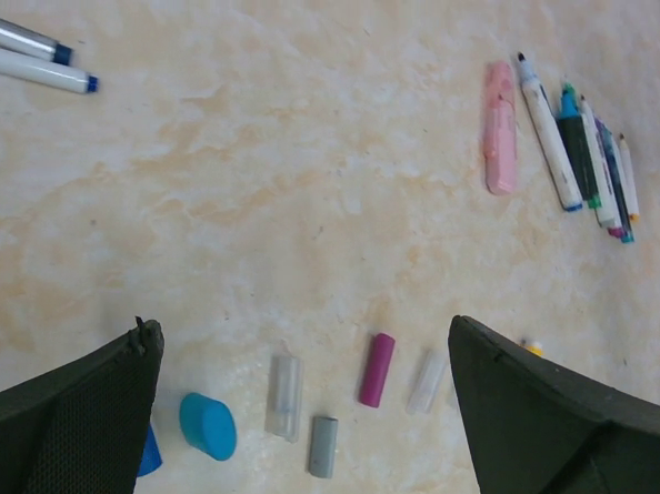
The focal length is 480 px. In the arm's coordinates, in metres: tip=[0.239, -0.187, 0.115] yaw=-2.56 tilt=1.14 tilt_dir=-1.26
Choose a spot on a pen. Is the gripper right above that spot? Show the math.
Pen: pixel (535, 94)
Going straight down, the gripper lands at: (201, 341)
Error right in the image ≈ 0.265 m
Error up in the image ≈ 0.206 m
Image right, in the arm's axes = (cos(yaw), sin(yaw)) = (cos(-2.56), sin(-2.56)) = (-0.836, -0.549)
Image up, in the arm's axes = (-sin(yaw), cos(yaw)) = (0.549, -0.836)
Move = error right * image right + error up * image up = 0.265 * (-0.836, -0.549) + 0.206 * (0.549, -0.836) = (-0.108, -0.318) m
New position = tip + move = (0.239, -0.187) + (-0.108, -0.318) = (0.131, -0.505) m
Distance to move = sqrt((-0.108)^2 + (-0.318)^2) = 0.336 m
Lined up (within 0.02 m)? 0.336 >= 0.02, so no
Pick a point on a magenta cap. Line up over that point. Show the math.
Magenta cap: pixel (385, 343)
Going straight down, the gripper lands at: (201, 341)
Error right in the image ≈ 0.107 m
Error up in the image ≈ 0.001 m
Image right, in the arm's axes = (cos(yaw), sin(yaw)) = (cos(-2.56), sin(-2.56)) = (-0.836, -0.549)
Image up, in the arm's axes = (-sin(yaw), cos(yaw)) = (0.549, -0.836)
Move = error right * image right + error up * image up = 0.107 * (-0.836, -0.549) + 0.001 * (0.549, -0.836) = (-0.089, -0.060) m
New position = tip + move = (0.239, -0.187) + (-0.089, -0.060) = (0.150, -0.247) m
Distance to move = sqrt((-0.089)^2 + (-0.060)^2) = 0.107 m
Lined up to begin with (within 0.02 m)? 0.107 >= 0.02, so no
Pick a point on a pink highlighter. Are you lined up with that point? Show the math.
Pink highlighter: pixel (502, 122)
Going straight down, the gripper lands at: (201, 341)
Error right in the image ≈ 0.221 m
Error up in the image ≈ 0.170 m
Image right, in the arm's axes = (cos(yaw), sin(yaw)) = (cos(-2.56), sin(-2.56)) = (-0.836, -0.549)
Image up, in the arm's axes = (-sin(yaw), cos(yaw)) = (0.549, -0.836)
Move = error right * image right + error up * image up = 0.221 * (-0.836, -0.549) + 0.170 * (0.549, -0.836) = (-0.091, -0.263) m
New position = tip + move = (0.239, -0.187) + (-0.091, -0.263) = (0.148, -0.450) m
Distance to move = sqrt((-0.091)^2 + (-0.263)^2) = 0.278 m
Lined up (within 0.02 m)? 0.278 >= 0.02, so no
